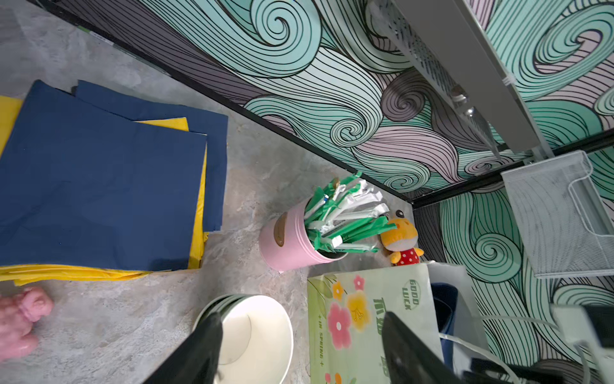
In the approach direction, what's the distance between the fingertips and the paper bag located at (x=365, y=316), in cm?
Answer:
about 15.3 centimeters
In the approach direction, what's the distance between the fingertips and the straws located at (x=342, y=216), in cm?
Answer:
about 24.3 centimeters
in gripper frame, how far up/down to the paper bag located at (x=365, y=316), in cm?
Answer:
20.7 centimeters down
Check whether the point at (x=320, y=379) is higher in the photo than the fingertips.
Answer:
no
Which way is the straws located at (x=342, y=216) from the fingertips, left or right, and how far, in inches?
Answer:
2.8 inches right
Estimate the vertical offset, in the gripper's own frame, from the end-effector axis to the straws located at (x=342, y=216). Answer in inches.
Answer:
3.9 inches down
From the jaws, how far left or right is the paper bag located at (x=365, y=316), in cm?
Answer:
9.7 centimeters right
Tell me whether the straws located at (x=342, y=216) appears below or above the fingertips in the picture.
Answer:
above
